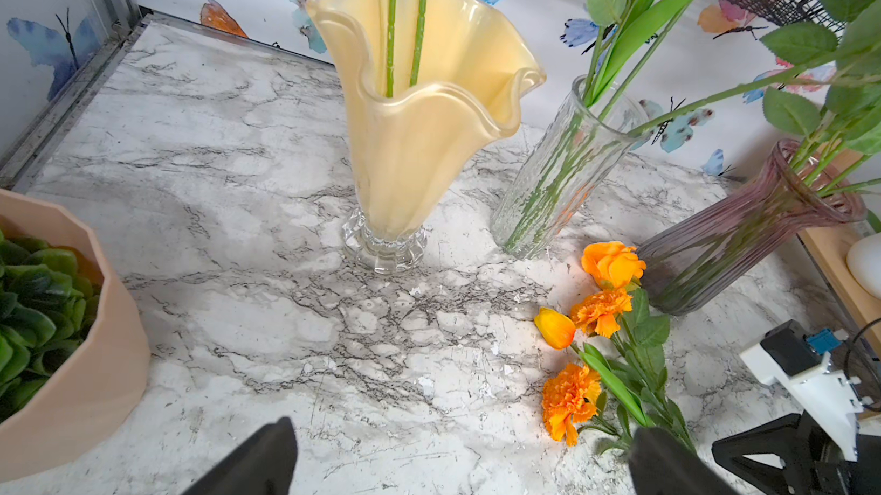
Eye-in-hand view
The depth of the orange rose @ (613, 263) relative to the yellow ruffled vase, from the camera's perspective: farther.
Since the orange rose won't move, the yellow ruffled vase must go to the right in the image to meet it.
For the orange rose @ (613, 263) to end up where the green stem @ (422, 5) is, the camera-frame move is 201 millimeters left, 176 millimeters up and 170 millimeters back.
